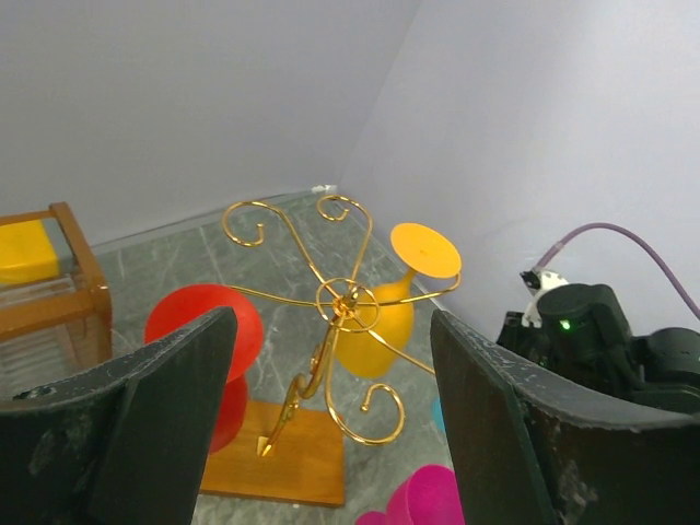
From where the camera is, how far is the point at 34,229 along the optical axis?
30.7 centimetres

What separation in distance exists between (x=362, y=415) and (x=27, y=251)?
0.499 m

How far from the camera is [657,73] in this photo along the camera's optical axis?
1.956 ft

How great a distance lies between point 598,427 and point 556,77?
29.90 inches

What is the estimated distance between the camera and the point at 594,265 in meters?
0.724

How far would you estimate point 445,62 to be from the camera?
789mm

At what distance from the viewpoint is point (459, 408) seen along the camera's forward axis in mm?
116

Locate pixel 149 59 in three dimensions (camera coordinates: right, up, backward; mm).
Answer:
(-254, 262, -540)

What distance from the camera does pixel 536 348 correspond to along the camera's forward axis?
49.6cm

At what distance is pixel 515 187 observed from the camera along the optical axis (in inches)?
30.42

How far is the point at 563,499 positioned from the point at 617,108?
73.3 centimetres

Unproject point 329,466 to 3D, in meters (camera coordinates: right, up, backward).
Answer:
(-0.025, -0.267, -0.565)

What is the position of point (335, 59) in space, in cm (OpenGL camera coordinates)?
(-2.4, 36.3, -75.2)

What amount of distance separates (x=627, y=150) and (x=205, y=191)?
2.308ft

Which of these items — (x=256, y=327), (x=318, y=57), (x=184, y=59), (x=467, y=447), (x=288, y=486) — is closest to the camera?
(x=467, y=447)

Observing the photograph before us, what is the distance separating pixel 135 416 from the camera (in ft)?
0.274

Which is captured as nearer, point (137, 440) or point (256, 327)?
point (137, 440)

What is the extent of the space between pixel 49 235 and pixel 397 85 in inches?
28.72

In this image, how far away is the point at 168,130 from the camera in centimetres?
64.0

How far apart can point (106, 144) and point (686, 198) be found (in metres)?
0.832

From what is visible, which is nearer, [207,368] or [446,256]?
[207,368]

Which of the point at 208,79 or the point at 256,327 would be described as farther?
the point at 208,79

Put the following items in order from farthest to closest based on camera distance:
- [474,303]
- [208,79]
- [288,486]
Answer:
[474,303] > [208,79] > [288,486]
